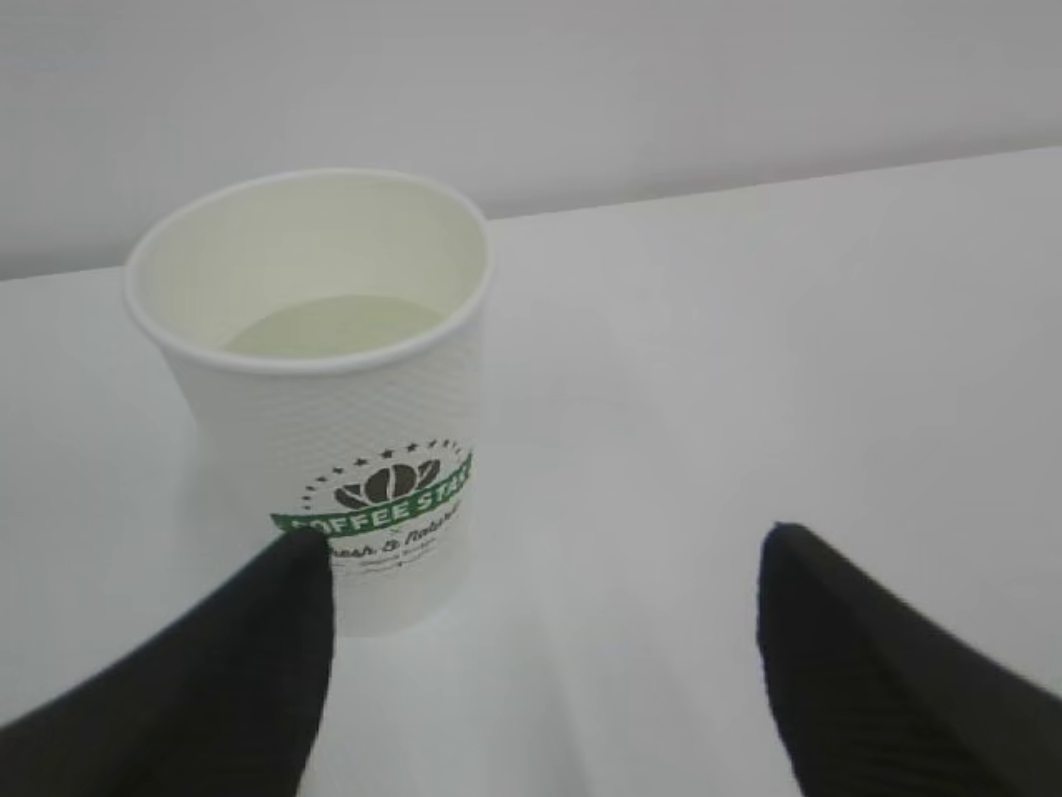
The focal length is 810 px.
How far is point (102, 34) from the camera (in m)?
0.343
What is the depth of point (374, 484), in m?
0.192
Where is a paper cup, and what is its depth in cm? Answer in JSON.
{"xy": [352, 447], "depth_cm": 18.1}
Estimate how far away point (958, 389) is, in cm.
32.2
